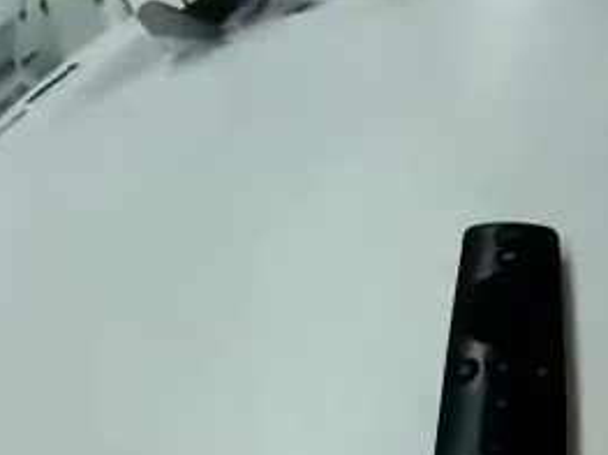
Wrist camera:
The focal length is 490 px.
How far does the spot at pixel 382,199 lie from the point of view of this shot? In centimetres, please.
roughly 23.4 centimetres
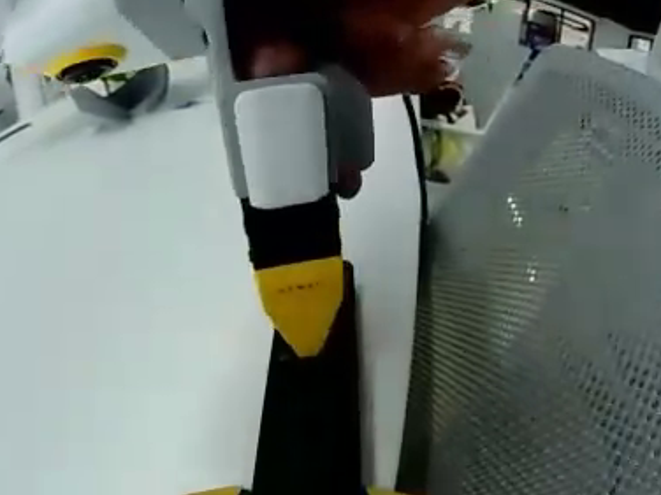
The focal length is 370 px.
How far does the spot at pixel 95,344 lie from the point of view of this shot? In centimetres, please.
roughly 16.7 centimetres
